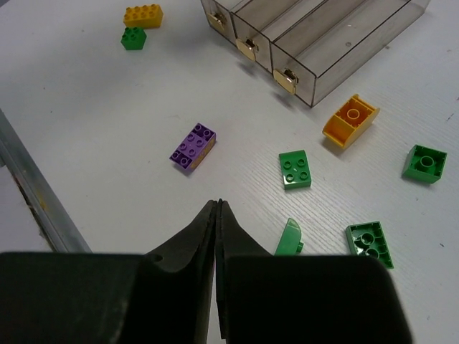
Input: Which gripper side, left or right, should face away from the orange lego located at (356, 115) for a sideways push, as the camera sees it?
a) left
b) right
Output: a
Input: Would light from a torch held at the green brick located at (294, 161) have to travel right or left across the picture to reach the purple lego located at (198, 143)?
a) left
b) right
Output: a
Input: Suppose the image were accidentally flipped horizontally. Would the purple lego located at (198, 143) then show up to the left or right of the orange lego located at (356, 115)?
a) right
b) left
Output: a
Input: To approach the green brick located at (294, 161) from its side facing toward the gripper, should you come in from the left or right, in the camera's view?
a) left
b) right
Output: a
